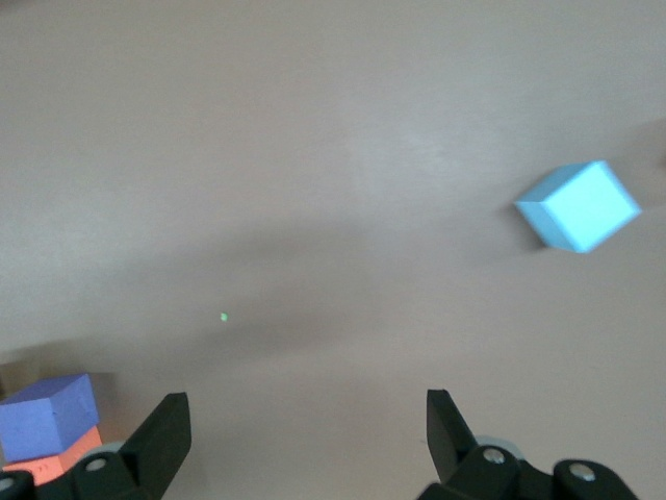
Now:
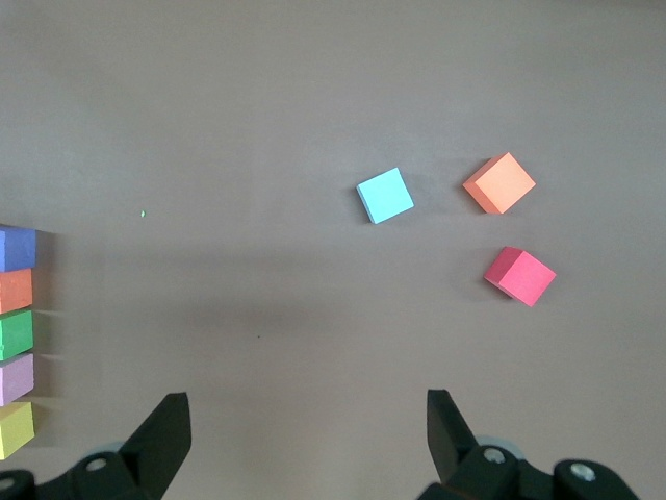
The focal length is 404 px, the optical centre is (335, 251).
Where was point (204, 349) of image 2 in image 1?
[351, 474]
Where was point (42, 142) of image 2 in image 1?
[63, 254]
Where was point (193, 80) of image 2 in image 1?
[245, 112]
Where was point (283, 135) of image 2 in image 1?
[394, 156]
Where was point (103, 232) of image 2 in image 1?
[176, 354]
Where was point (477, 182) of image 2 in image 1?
out of view
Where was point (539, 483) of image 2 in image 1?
on the gripper
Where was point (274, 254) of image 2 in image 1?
[419, 326]
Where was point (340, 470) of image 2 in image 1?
out of view
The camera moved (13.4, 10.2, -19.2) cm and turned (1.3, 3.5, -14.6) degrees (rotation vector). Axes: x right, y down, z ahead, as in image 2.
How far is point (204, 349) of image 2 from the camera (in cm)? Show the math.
Same point in image 1: (351, 474)
Lens distortion: small
Corrected for the turn = (351, 474) rotated by (-1.3, -3.5, 14.6) degrees = (268, 481)
Parallax in y = 481 - 349 = 132 px
Pixels from centre = 481 - 251 = 230 px
Depth = (focal length * move down - pixels from centre * move ahead) / parallax = (404 * 10.2 - 230 * (-19.2)) / 132 = (4120.8 - (-4416)) / 132 = 8536.8 / 132 = 64.7 cm
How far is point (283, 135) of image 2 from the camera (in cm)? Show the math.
Same point in image 1: (394, 156)
Lens distortion: small
Corrected for the turn = (394, 156) rotated by (-1.3, -3.5, 14.6) degrees = (390, 181)
Parallax in x = 390 - 283 = 107 px
Pixels from centre = 390 - 335 = 55 px
Depth = (focal length * move right - pixels from centre * move ahead) / parallax = (404 * 13.4 - 55 * (-19.2)) / 107 = (5413.6 - (-1056)) / 107 = 6469.6 / 107 = 60.5 cm
